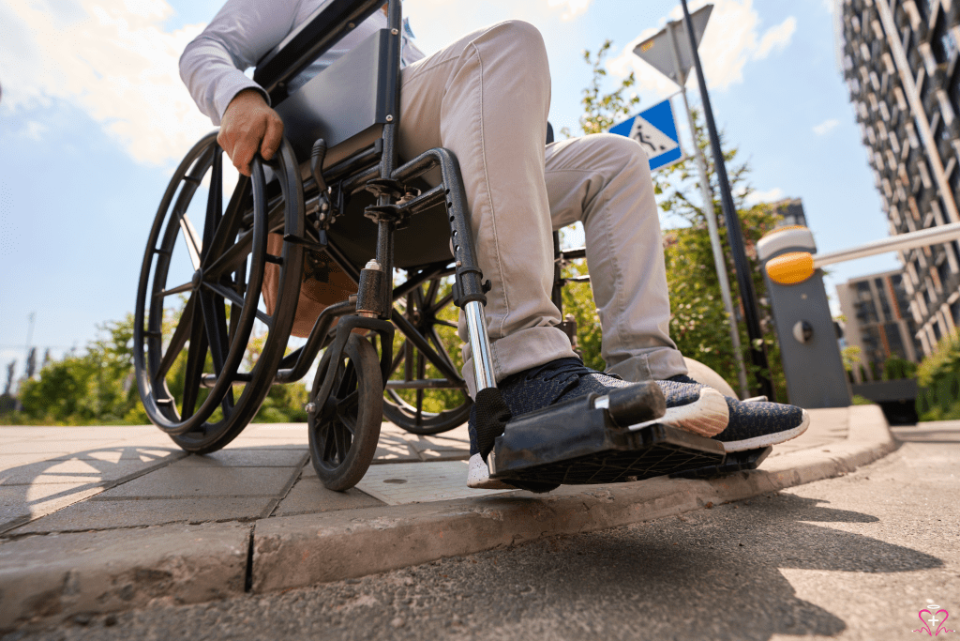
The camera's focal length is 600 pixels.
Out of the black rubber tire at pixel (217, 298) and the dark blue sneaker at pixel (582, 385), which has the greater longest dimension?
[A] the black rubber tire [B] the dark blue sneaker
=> [A] the black rubber tire
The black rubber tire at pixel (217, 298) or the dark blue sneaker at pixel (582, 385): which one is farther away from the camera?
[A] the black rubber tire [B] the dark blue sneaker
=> [A] the black rubber tire
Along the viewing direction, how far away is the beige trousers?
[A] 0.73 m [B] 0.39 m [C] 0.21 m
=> [A] 0.73 m
